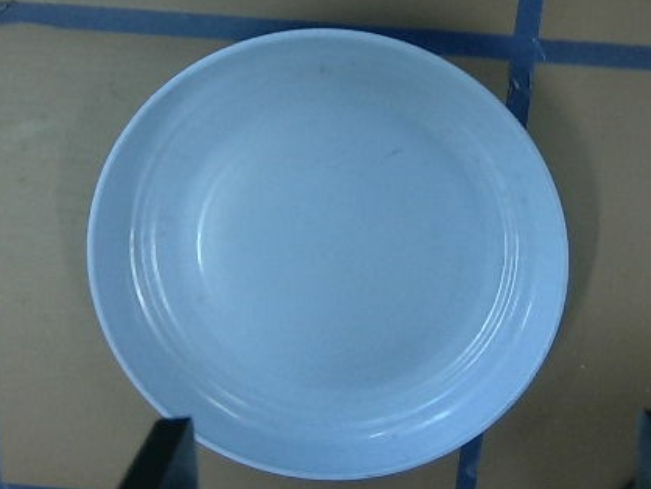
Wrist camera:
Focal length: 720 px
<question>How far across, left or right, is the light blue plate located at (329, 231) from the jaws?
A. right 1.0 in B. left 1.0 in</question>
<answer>B.</answer>
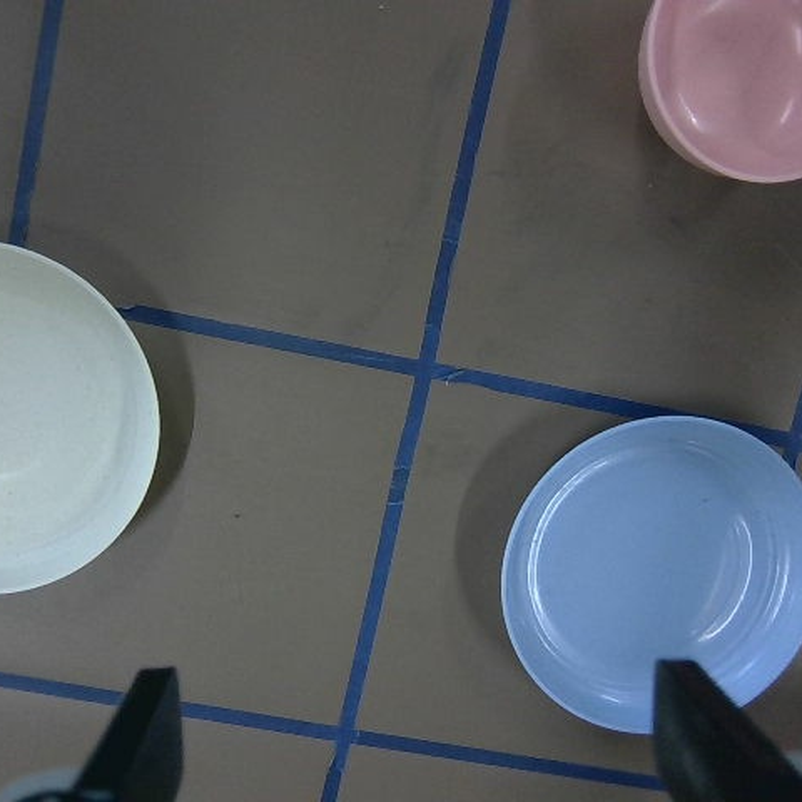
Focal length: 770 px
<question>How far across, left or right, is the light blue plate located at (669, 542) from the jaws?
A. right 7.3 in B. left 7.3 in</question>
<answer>A.</answer>
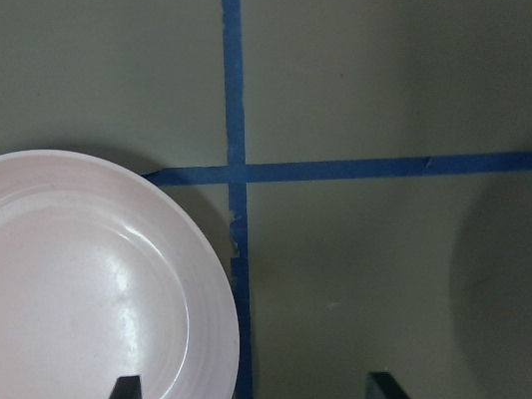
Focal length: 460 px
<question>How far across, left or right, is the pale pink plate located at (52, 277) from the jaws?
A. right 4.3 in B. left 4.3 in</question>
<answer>B.</answer>
